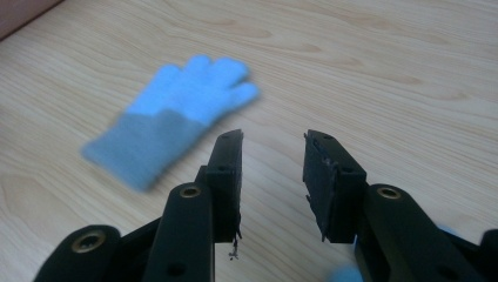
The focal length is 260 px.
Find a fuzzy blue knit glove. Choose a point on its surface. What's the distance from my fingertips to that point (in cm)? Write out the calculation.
Where the fingertips would meet: at (268, 155), depth ≈ 11.2 cm
Fuzzy blue knit glove: at (190, 95), depth ≈ 19.6 cm
Ahead = object depth - fingertip depth = 19.6 - 11.2 = 8.4 cm
Right of the fingertips ≈ -5.3 cm
Down from the fingertips ≈ -4.1 cm
Straight-line distance = √(ahead² + right² + down²) = √(8.4² + (-5.3)² + (-4.1)²) = 10.7 cm
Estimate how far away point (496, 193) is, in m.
0.155
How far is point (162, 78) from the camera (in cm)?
21.6
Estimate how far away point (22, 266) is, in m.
0.151
